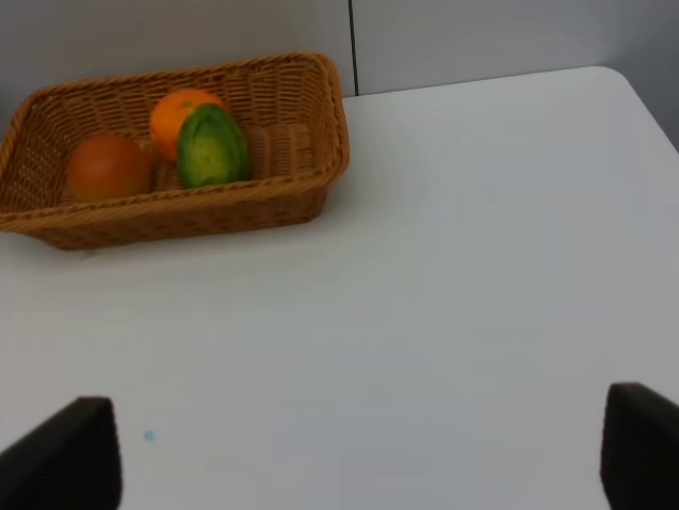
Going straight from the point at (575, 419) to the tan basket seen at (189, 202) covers 0.312 m.
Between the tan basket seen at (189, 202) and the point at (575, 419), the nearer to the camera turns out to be the point at (575, 419).
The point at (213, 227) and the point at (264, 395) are 0.169 m apart.
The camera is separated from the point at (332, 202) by 0.574 m.
